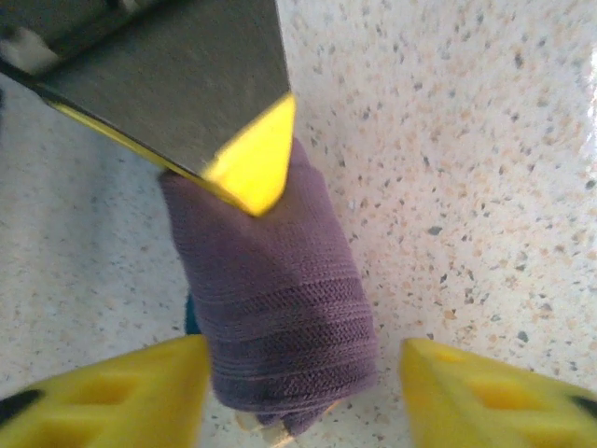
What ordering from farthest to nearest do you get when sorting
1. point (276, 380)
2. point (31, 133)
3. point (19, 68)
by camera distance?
point (31, 133)
point (276, 380)
point (19, 68)

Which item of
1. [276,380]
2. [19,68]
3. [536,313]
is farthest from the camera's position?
[536,313]

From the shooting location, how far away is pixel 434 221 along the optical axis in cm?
14.4

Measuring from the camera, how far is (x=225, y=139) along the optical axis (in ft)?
0.30

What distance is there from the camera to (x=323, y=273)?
0.11m

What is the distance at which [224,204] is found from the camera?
0.372 feet

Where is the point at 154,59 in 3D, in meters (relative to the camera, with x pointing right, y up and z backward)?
(-0.031, 0.035, -0.077)

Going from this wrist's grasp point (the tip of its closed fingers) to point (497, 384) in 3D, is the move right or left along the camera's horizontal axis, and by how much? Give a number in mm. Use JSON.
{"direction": "right", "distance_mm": 37}

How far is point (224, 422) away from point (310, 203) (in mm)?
114

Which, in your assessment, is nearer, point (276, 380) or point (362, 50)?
point (276, 380)

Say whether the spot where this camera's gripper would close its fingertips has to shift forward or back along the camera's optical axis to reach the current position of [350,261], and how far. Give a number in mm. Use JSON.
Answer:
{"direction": "forward", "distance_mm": 25}

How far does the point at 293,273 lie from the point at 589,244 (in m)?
0.10

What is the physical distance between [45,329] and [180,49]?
21.5cm

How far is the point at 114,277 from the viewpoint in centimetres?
20.4

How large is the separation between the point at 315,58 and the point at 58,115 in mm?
184

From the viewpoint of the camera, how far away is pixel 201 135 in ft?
0.29

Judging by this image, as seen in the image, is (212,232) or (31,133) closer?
(212,232)

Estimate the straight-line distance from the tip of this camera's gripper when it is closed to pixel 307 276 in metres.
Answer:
0.02

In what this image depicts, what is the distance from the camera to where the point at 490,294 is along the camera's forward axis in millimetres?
133

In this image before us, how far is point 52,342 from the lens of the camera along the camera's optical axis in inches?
8.46

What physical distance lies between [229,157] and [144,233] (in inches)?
4.97

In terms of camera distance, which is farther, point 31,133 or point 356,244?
point 31,133

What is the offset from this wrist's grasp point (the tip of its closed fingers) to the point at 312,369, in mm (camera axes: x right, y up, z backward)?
(3, -7, -9)

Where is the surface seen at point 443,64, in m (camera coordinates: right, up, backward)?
(0.061, 0.066, -0.151)

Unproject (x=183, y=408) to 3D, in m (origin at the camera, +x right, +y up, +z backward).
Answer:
(-0.024, -0.038, -0.074)

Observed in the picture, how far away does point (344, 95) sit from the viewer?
0.17m

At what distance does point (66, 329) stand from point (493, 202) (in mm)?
235
